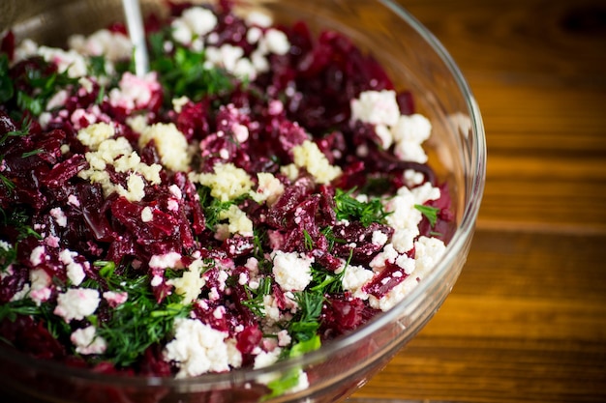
[request] Does the surface at (440,102) fall at a range of less than 73 centimetres from the camera? (yes/no)
[reply] yes
[request] What's the z-distance of the crumbled cottage cheese at pixel (393,124) from the camera? (in cm) Number only.
[reply] 45
[request] I want to know how far the surface at (544,215) is from the camera. (in cm) Number only.
[reply] 49
[request] What distance is the surface at (22,252) from the camera at? (in cm) Number only.
[reply] 37
[request] Camera distance of the surface at (7,203)? (in cm) Number only.
[reply] 38
[request] What is the direct line distance between the surface at (22,252) and the crumbled cottage cheese at pixel (393,124)? (in cm) Number only.
[reply] 17
[request] What's the straight distance from the surface at (7,203) over to the surface at (440,102)? (in cm) Number only.
[reply] 19
